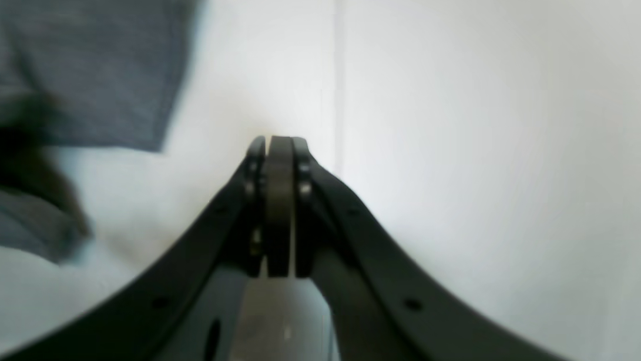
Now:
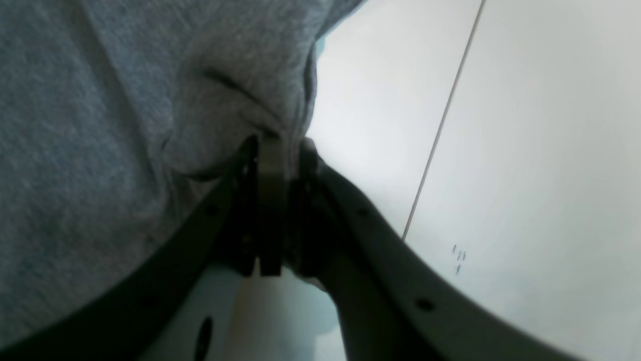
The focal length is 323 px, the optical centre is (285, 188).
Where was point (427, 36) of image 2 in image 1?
[310, 94]
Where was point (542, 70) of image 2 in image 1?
[418, 100]
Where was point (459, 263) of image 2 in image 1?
hidden
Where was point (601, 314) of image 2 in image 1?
[555, 313]
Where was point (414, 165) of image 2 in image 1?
hidden
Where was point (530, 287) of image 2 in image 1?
[473, 299]
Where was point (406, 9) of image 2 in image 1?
[286, 76]
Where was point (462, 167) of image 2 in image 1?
[372, 199]
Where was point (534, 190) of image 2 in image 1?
[445, 206]
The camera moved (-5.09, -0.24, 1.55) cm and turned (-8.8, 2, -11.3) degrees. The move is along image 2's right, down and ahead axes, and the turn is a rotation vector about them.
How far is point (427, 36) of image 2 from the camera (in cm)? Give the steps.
Same point in image 1: (310, 94)
Lens distortion: small
Without the rotation = (310, 94) rotated by (8.8, -2, 11.3) degrees = (324, 44)
Parallax in x = 324 - 427 = -103 px
Pixels from centre = 324 - 285 = 39 px
Depth = (focal length · move right - pixels from centre · move ahead) / parallax = (323 · (-5.09) - 39 · 1.55) / (-103) = (-1644.07 - 60.45) / (-103) = -1704.52 / (-103) = 16.5 cm
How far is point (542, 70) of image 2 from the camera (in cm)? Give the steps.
Same point in image 1: (418, 100)
Lens distortion: small
Without the rotation = (418, 100) rotated by (8.8, -2, 11.3) degrees = (431, 74)
Parallax in x = 431 - 542 = -111 px
Pixels from centre = 431 - 285 = 146 px
Depth = (focal length · move right - pixels from centre · move ahead) / parallax = (323 · (-5.09) - 146 · 1.55) / (-111) = (-1644.07 - 226.3) / (-111) = -1870.37 / (-111) = 16.9 cm
